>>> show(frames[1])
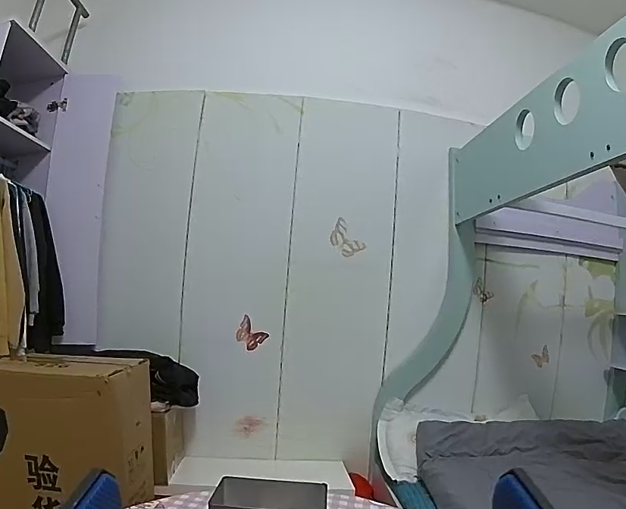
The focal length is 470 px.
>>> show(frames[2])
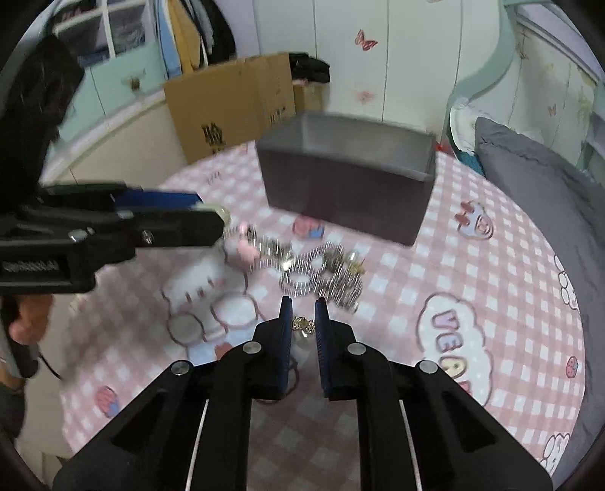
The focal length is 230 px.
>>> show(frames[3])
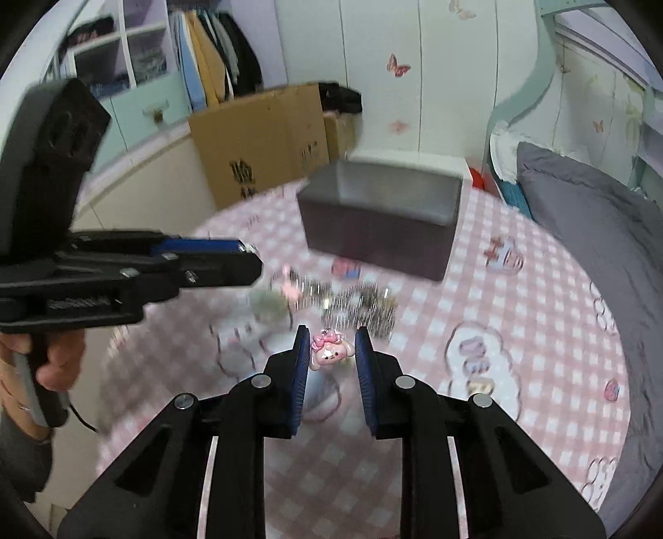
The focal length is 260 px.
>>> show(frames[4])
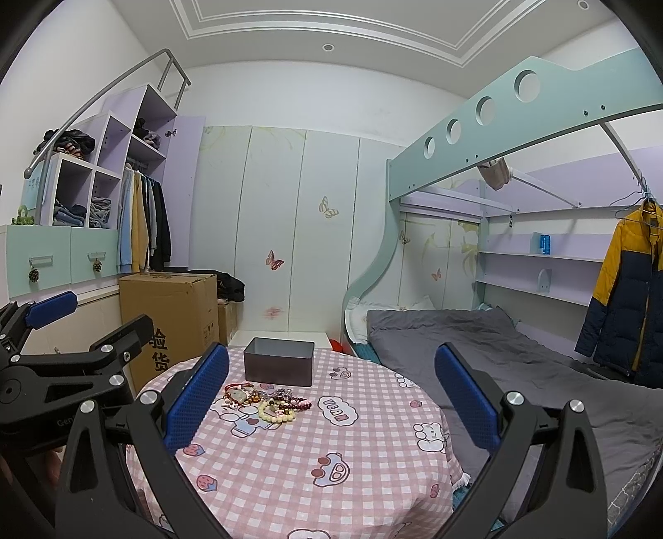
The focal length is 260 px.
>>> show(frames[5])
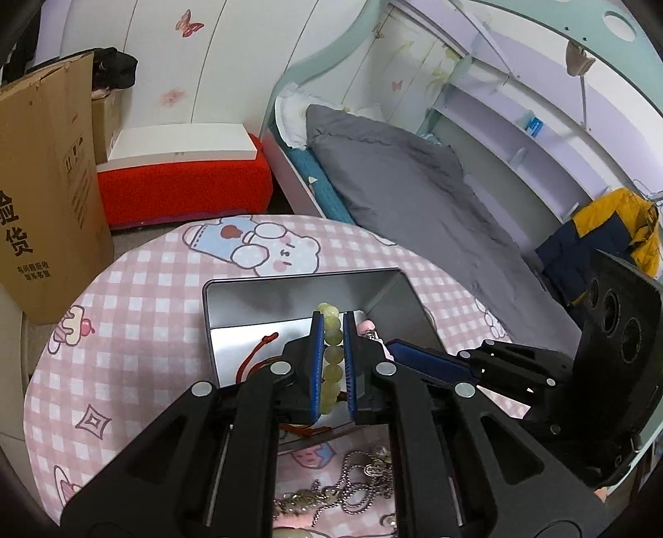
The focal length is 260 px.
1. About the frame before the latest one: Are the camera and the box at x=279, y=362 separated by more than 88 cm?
Nope.
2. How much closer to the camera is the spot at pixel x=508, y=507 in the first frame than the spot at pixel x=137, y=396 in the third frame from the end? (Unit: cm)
6 cm.
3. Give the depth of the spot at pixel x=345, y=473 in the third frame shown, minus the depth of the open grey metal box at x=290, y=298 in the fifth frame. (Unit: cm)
-5 cm.
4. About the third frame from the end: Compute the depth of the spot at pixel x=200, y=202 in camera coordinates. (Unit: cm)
98 cm.
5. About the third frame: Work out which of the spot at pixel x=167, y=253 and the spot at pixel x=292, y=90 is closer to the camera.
The spot at pixel x=167, y=253.
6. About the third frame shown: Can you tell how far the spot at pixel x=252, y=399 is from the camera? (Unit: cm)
7 cm.
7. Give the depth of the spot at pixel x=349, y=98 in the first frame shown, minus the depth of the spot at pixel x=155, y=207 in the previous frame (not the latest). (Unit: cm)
61 cm.
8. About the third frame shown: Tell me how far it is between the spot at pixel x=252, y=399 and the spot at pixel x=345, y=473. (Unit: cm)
10 cm.
